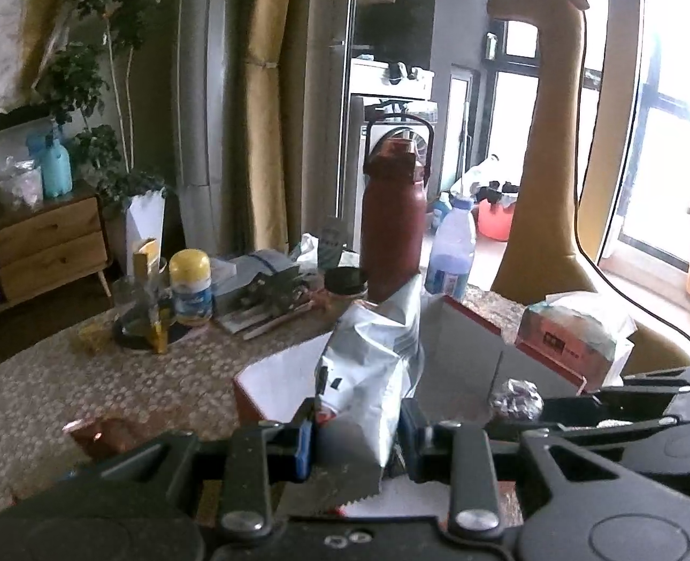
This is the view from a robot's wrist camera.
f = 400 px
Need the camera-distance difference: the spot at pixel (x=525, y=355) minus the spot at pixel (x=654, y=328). My estimate is -0.31 m.
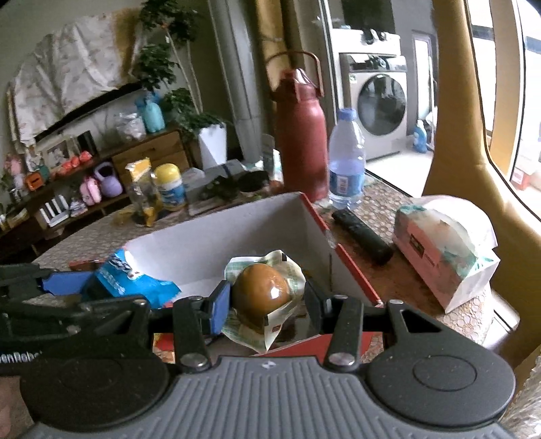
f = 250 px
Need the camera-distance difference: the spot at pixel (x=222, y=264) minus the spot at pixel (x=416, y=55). My estimate is -1.11 m.
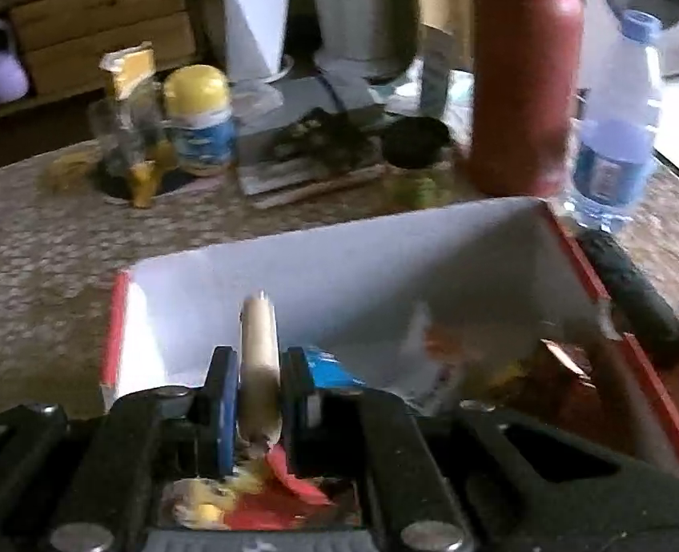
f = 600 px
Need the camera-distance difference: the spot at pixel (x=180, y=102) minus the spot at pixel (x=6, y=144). My estimate is -1.10 m.
